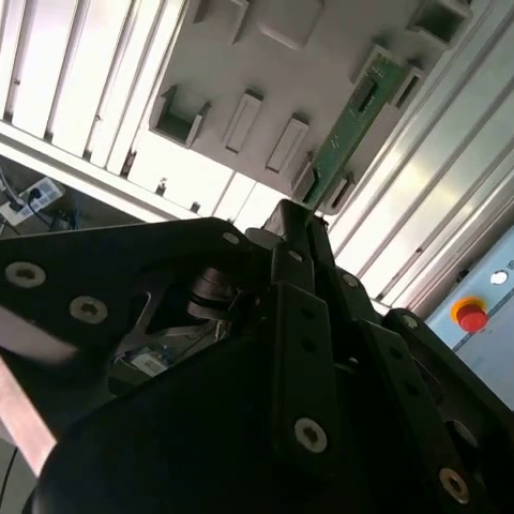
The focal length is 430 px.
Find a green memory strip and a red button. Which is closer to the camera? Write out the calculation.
Green memory strip: pixel (383, 77), depth ≈ 15.8 cm
Red button: pixel (471, 318), depth ≈ 43.9 cm
Comparison: 15.8 < 43.9
Answer: green memory strip
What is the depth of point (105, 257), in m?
0.088
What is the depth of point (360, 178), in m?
0.420
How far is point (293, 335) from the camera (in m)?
0.086
